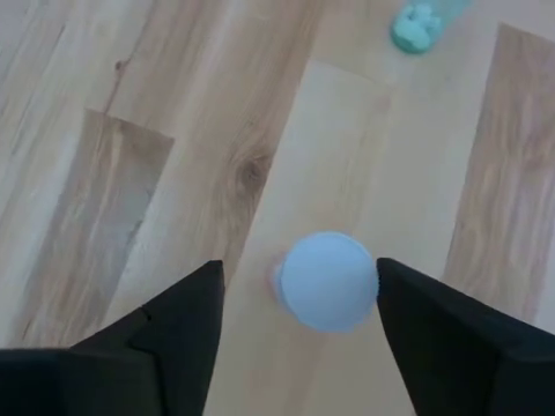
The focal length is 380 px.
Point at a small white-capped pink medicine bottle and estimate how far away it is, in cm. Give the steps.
Location: (327, 283)
Edge pixels: (293, 246), (365, 318)
Span in pixels = sqrt((365 - 293)^2 + (318 - 246)^2) = 102 px
True span: about 2.7 cm
Depth = focal length * true span / span in pixels = 380 * 2.7 / 102 = 10.1 cm
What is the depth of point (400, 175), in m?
0.172
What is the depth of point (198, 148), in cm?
16.6
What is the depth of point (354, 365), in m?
0.157
